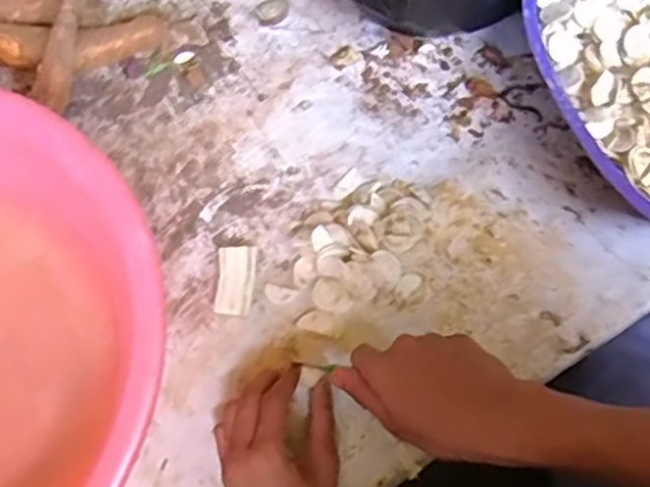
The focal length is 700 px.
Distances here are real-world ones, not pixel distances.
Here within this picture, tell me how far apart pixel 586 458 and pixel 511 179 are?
0.28m

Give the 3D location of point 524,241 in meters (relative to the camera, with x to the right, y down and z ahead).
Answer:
(0.170, -0.002, 0.590)

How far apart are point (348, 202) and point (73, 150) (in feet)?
0.73

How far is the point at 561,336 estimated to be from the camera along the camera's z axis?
0.56 meters

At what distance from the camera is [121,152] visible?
640mm

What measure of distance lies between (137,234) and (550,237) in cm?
33.6

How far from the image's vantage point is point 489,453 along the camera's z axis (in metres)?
0.42

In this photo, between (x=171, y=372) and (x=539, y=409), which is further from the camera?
(x=171, y=372)

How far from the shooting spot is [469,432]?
428 mm

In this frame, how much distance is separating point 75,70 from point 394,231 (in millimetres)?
331

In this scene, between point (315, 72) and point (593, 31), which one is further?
point (315, 72)

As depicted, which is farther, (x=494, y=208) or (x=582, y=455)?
(x=494, y=208)

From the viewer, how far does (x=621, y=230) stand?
587 millimetres

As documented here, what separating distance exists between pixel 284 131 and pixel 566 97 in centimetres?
24.6

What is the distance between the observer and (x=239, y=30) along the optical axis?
68.6 cm

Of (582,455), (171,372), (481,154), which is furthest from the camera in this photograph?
(481,154)

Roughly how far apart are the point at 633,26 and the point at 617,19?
0.051ft

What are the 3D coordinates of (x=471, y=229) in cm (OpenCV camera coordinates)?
(12.6, -1.2, 59.5)

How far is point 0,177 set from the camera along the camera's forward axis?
0.58m

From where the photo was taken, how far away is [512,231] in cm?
59.3

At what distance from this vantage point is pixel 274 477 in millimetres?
473

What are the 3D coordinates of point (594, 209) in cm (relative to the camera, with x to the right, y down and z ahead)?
(23.4, -3.0, 59.7)

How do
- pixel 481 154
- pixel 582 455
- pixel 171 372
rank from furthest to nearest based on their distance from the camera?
pixel 481 154
pixel 171 372
pixel 582 455
